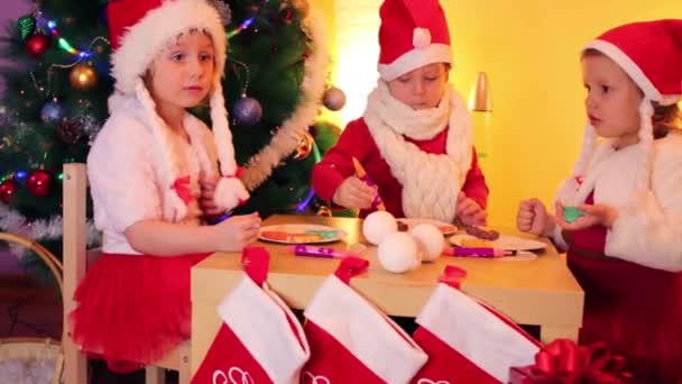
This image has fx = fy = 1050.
Prompt: how long the wooden table at pixel (390, 290) in real life
Response: About 0.63 m.

Prompt: What's the minimum gripper opening that fits around the white knit scarf at pixel (416, 163)?
Response: It's about 0.21 m across.

Prompt: Could a parallel gripper set to 0.1 m close around the white decorative ball at pixel (398, 253)? (Y/N)
Response: Y.

Prompt: How far is the white decorative ball at pixel (398, 253) from me, looking through this camera?
Response: Roughly 1.70 m.

Prompt: Which is the closer of the two, the wooden table at pixel (390, 290) or the white knit scarf at pixel (416, 163)?
Response: It looks like the wooden table is nearer.

